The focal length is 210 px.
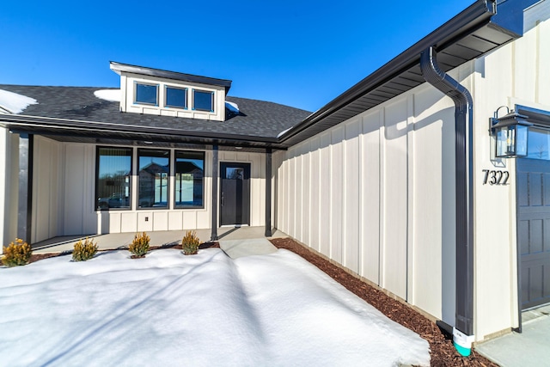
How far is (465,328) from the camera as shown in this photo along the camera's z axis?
6.55 feet

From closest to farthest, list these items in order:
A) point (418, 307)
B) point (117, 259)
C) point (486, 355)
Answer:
1. point (486, 355)
2. point (418, 307)
3. point (117, 259)

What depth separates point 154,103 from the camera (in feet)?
23.4

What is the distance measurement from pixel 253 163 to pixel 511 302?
21.9 ft

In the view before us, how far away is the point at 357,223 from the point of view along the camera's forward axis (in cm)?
366

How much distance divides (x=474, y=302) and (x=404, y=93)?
2444mm

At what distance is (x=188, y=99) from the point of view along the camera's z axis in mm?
7426

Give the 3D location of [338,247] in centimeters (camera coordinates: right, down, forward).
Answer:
(123, 126, 418)

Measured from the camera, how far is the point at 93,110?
6359 millimetres

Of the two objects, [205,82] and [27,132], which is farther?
[205,82]

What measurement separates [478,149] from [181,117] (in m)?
7.56

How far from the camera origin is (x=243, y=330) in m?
2.15

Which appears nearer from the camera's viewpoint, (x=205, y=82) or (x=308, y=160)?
(x=308, y=160)

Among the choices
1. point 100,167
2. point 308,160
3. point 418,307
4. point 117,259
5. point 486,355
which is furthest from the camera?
point 100,167

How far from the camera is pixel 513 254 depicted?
2.25 m

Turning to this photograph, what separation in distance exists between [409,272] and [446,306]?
1.54ft

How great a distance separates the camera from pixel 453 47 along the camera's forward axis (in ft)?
6.24

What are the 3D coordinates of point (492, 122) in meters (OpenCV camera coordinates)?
(2.17, -0.61, 2.14)

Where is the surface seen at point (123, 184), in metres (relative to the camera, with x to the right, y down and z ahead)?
(-4.67, 0.03, 6.61)

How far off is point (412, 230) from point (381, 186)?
2.40 ft

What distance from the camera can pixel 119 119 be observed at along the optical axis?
602cm

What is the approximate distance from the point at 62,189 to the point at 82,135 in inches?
81.9

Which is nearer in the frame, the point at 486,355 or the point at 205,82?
the point at 486,355
